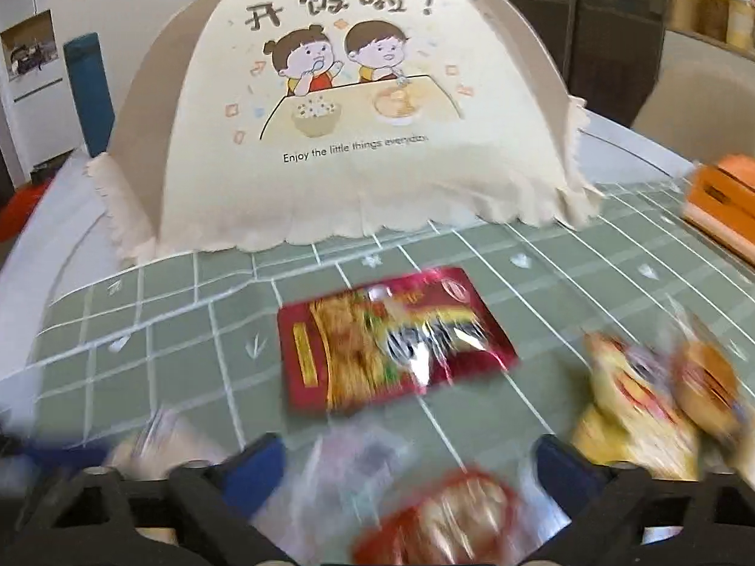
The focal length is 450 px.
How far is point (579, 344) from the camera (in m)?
0.270
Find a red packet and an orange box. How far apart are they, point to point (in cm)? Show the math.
Red packet: pixel (413, 332), depth: about 25.8 cm
Orange box: pixel (747, 204), depth: about 32.1 cm
Gap in the image plane: about 33.5 cm
Depth gap = 32.1 - 25.8 = 6.3 cm
Total distance = sqrt(gap in the image plane^2 + depth gap^2) = sqrt(33.5^2 + 6.3^2) = 34.1 cm
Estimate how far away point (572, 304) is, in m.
0.297
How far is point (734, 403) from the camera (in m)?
0.202
